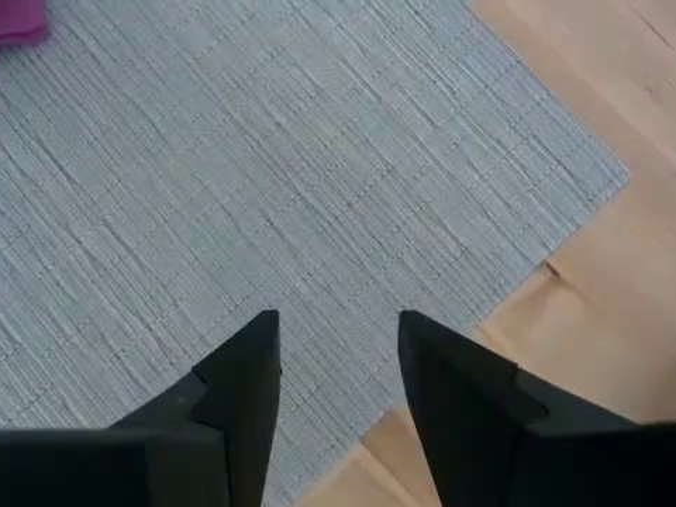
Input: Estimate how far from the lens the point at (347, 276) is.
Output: 0.228 meters.
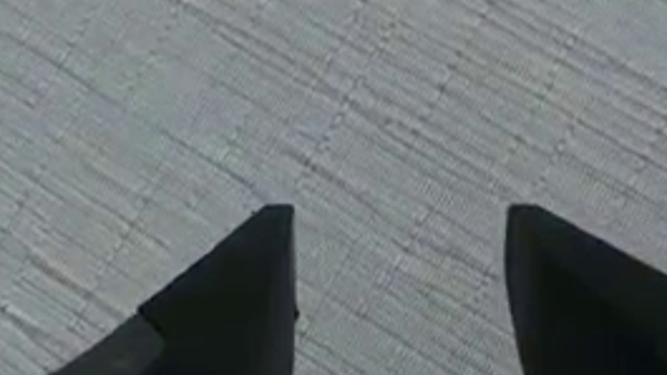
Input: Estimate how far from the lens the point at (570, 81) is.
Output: 0.219 meters.
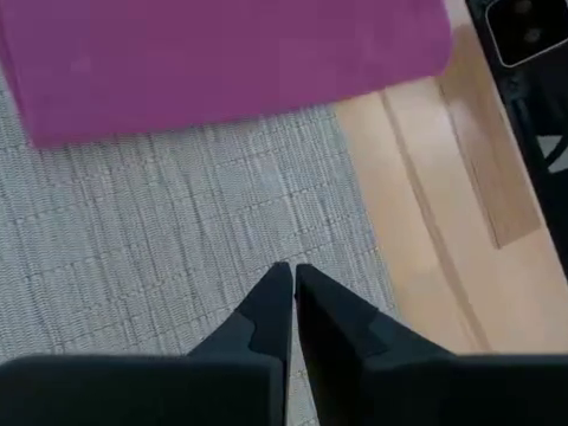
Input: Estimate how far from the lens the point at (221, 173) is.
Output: 0.188 meters.
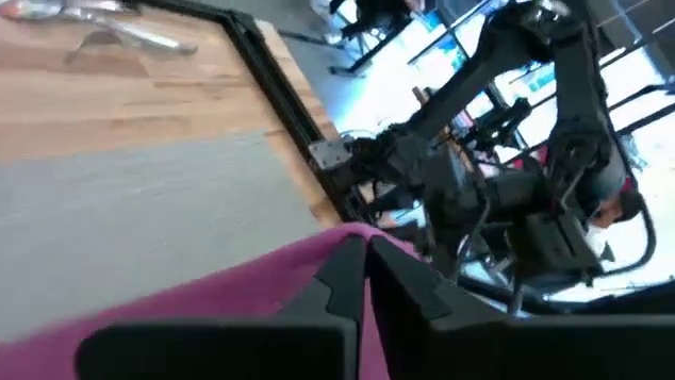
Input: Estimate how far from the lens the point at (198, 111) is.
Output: 0.484 meters.
